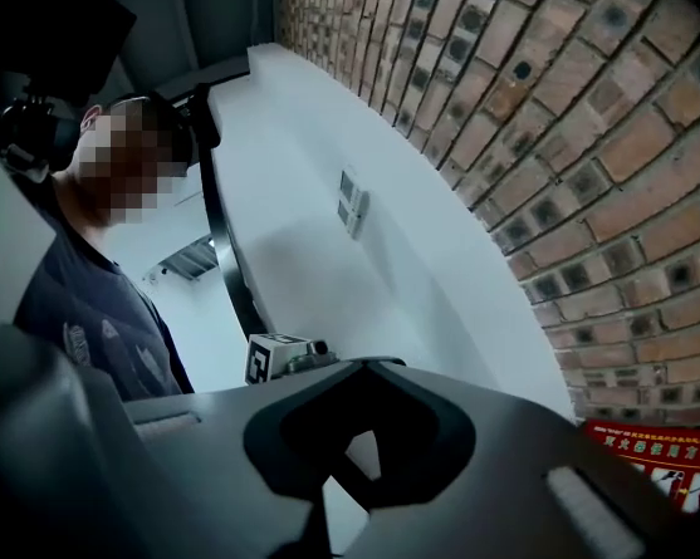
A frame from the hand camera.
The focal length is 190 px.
1. What distance is the point at (265, 179) from the camera at?
545 millimetres
2. What distance is the point at (520, 312) from the camera at?
300 millimetres
3. What distance is the point at (348, 140) from the camera at?
412 millimetres
4. What distance is the point at (353, 261) from the camera at?
501 millimetres
5. What distance is the point at (456, 269) from the camera at?
327 millimetres
6. What distance is the point at (532, 320) from the camera at?
293 millimetres
7. If I'm looking through this camera, how far away is the point at (272, 288)?
472 millimetres
